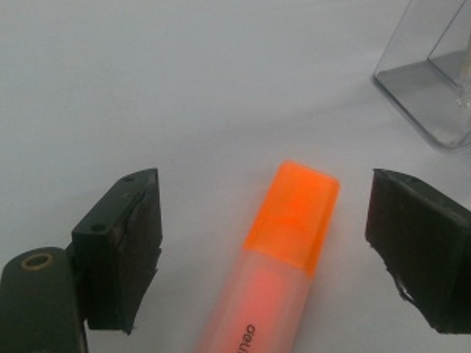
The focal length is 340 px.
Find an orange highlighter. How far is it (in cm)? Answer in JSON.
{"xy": [249, 333], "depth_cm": 9.3}
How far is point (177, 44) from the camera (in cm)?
18.7
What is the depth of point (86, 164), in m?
0.138
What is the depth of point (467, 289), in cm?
6.5
